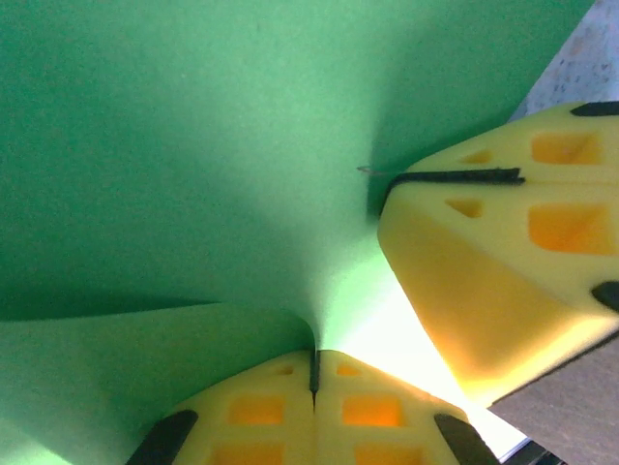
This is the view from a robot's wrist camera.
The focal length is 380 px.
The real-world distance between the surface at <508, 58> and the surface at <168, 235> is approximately 74 mm.
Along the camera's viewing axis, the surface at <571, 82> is 91 mm out.
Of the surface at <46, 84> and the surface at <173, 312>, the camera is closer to the surface at <46, 84>.
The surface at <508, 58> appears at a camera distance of 76 mm.
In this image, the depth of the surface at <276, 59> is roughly 53 mm.
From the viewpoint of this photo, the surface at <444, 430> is 57 mm away.
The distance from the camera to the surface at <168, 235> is 57 mm.
